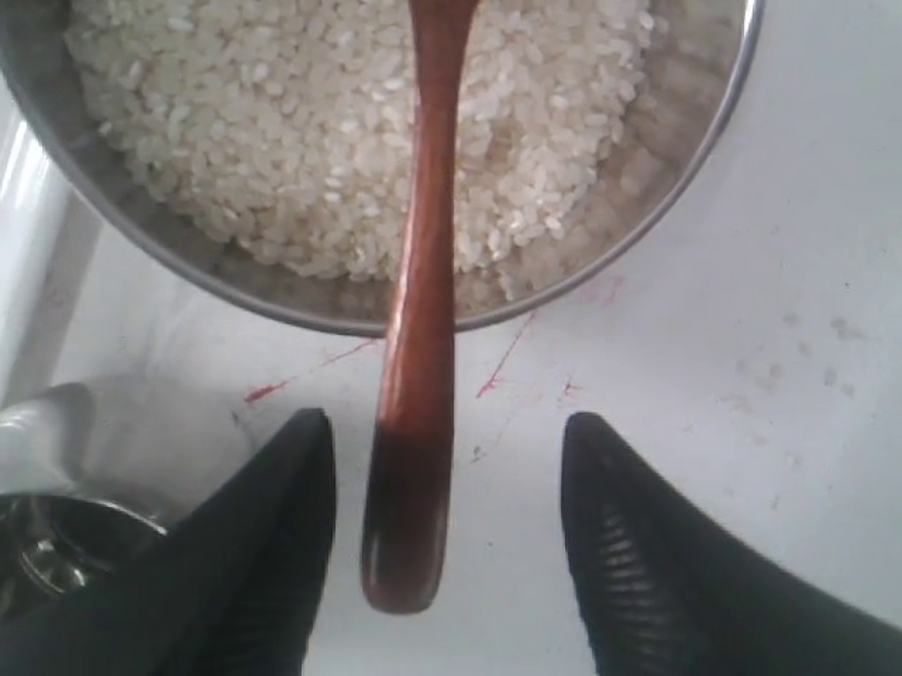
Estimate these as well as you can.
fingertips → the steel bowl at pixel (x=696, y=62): 99 millimeters
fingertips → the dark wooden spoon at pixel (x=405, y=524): 9 millimeters
